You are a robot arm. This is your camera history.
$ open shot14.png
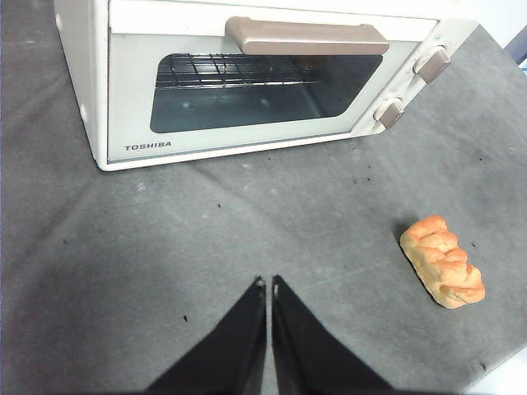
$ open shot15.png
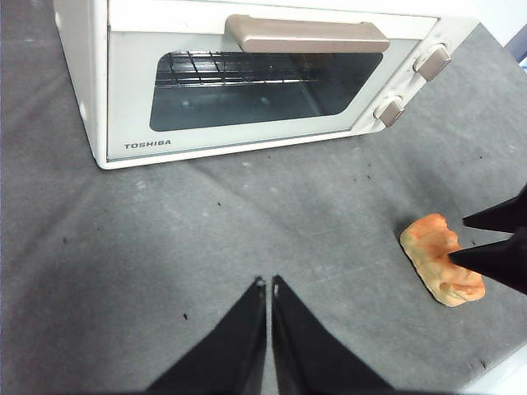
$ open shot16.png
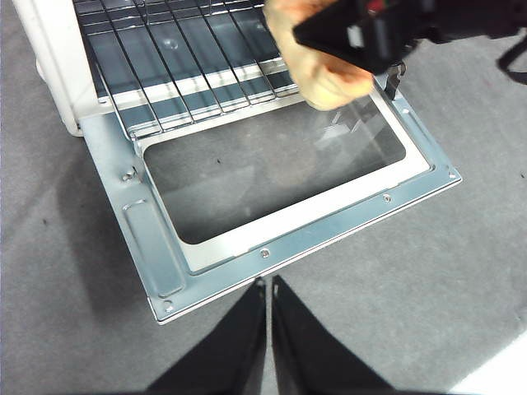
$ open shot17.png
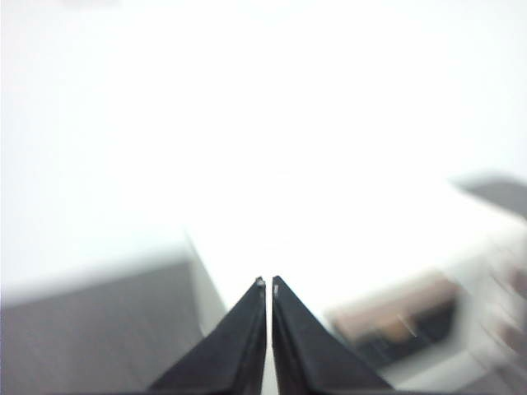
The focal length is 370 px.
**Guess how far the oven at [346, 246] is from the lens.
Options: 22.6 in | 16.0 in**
16.0 in

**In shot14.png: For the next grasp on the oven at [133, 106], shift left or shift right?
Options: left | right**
left

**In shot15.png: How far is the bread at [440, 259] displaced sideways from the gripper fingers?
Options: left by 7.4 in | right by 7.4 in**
right by 7.4 in

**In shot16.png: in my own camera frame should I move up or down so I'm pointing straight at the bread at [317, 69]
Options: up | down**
up

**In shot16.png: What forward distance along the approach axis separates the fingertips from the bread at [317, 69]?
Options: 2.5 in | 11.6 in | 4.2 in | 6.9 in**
6.9 in

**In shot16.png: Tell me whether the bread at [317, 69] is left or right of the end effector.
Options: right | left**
right

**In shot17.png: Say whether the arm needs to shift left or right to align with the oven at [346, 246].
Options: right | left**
right

